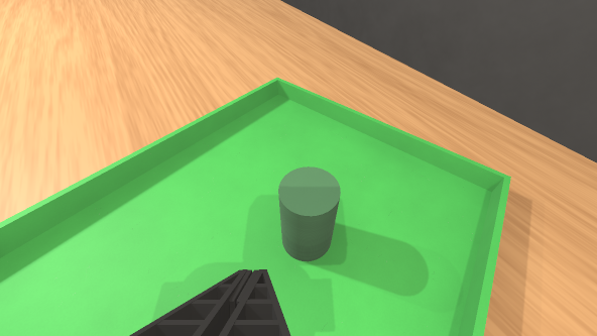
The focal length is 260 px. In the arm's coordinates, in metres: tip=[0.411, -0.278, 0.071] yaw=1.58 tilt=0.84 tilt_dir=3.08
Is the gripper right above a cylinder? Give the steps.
Cylinder: pixel (308, 212)
Where the gripper would land if lowered vertically: (263, 309)
Offset right in the image ≈ 0.022 m
Offset up in the image ≈ 0.031 m
Image right, in the arm's axes = (cos(yaw), sin(yaw)) = (cos(1.58), sin(1.58)) = (-0.009, 1.000)
Image up, in the arm's axes = (-sin(yaw), cos(yaw)) = (-1.000, -0.009)
Move = offset right × image right + offset up × image up = 0.022 × (-0.009, 1.000) + 0.031 × (-1.000, -0.009) = (-0.031, 0.022) m
Goal = tip + move = (0.411, -0.278) + (-0.031, 0.022) = (0.380, -0.256) m
Distance to move = √((-0.031)² + 0.022²) = 0.038 m
Lined up (within 0.02 m)? 0.038 ≥ 0.02, so no
